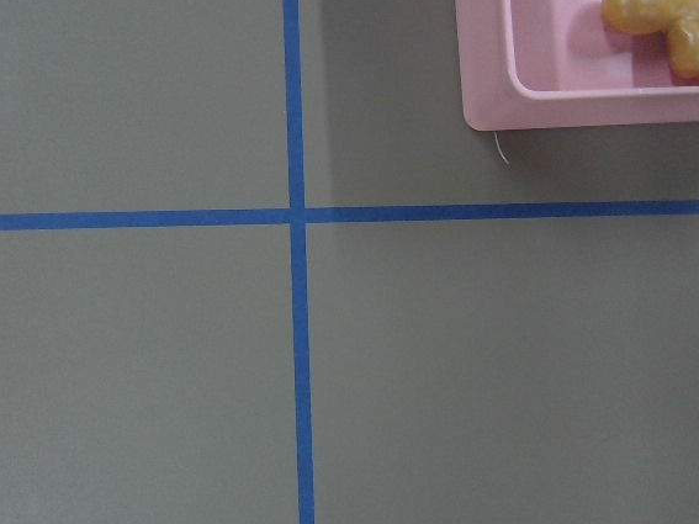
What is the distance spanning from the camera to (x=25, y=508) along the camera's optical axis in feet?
1.15

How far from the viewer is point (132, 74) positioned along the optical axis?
36.0cm

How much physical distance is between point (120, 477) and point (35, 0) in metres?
0.30

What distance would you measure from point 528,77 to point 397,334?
0.625 ft

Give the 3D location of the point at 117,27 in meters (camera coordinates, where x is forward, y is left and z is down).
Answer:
(0.360, 0.144, -0.146)

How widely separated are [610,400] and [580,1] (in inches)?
10.59

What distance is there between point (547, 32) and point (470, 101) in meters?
0.08

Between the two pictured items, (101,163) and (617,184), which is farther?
(617,184)

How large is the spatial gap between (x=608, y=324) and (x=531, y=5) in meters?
0.22

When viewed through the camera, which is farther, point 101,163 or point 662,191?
point 662,191

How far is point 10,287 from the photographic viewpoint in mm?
351

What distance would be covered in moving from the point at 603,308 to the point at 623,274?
2.8 centimetres

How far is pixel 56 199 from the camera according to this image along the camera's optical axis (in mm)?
354

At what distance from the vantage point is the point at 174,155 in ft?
1.19

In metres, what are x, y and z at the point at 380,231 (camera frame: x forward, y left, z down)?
(0.375, -0.020, -0.020)

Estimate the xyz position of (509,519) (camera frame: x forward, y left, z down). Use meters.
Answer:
(0.380, -0.107, 0.173)

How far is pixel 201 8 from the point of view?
0.36 m

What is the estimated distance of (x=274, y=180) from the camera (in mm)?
368

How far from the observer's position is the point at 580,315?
0.39 meters

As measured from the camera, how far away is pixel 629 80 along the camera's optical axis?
0.39 m
